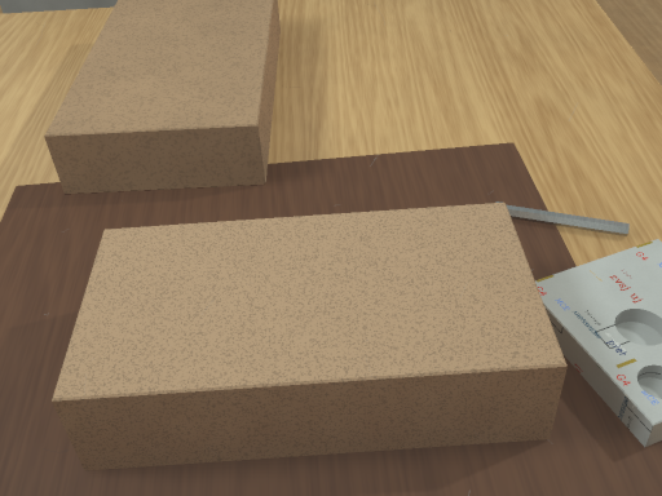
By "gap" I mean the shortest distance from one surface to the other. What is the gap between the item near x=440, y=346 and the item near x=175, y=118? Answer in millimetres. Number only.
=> 92
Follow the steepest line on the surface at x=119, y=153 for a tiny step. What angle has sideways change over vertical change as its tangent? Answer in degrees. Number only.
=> 0
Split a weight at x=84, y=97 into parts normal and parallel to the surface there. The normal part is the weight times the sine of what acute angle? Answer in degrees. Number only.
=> 90
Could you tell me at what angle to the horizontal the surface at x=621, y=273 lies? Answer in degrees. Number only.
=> 0
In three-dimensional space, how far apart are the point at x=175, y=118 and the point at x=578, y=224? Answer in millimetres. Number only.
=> 234
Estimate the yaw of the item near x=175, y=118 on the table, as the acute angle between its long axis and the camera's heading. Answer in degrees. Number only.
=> 2
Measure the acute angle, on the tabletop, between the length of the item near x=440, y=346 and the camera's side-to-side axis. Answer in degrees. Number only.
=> 3
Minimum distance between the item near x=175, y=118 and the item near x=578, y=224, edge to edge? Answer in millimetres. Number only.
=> 134
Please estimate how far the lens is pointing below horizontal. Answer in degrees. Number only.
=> 40
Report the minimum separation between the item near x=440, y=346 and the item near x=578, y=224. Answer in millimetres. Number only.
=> 26
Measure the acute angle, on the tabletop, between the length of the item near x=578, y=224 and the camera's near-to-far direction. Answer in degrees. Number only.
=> 69
